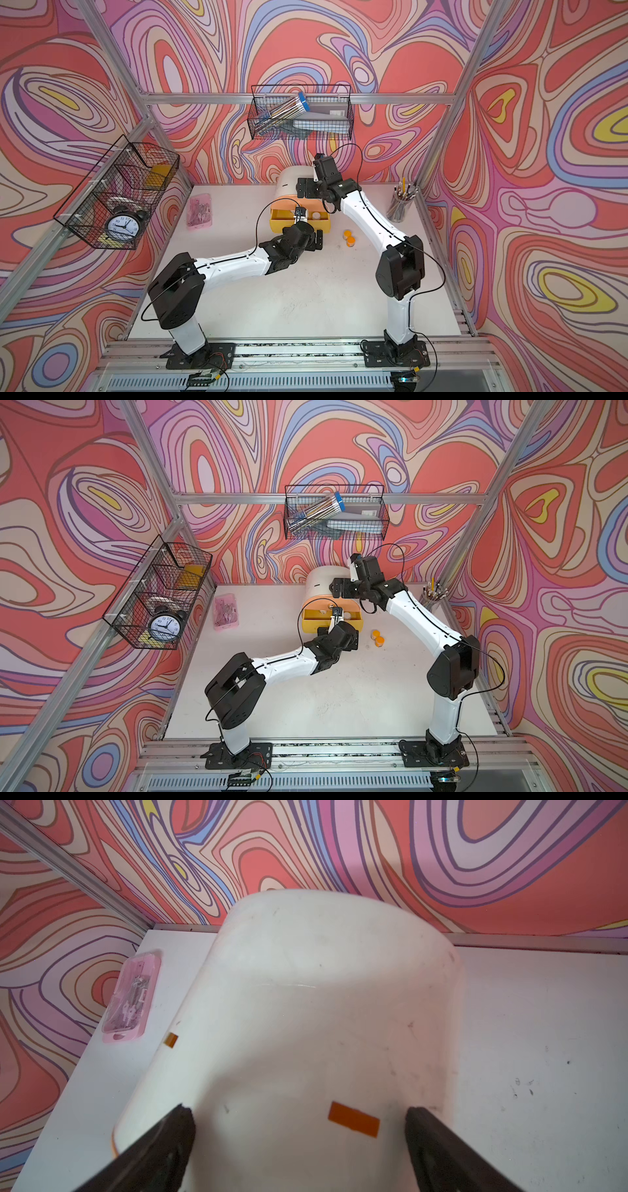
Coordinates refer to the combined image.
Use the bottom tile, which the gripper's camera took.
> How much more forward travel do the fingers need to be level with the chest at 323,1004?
About 4 cm, forward only.
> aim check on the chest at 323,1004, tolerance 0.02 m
no
